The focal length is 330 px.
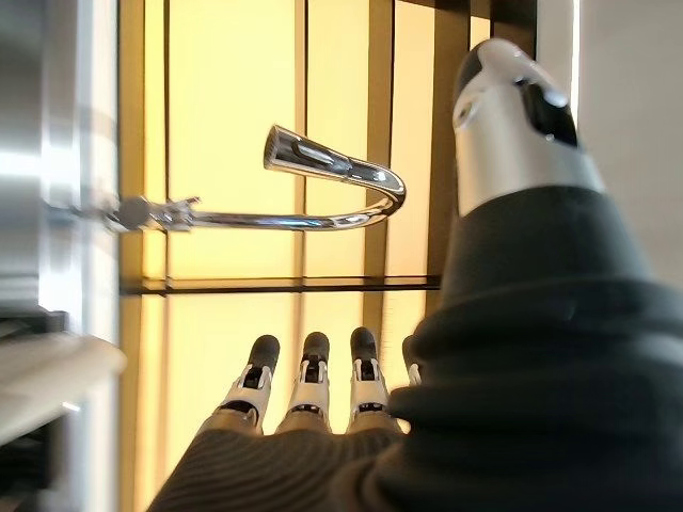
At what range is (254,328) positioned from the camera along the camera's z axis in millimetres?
570

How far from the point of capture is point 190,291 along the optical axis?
0.54 meters

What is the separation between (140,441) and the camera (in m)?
0.53

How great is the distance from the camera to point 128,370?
514 millimetres

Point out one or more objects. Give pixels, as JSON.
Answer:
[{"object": "faucet", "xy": [330, 163]}]
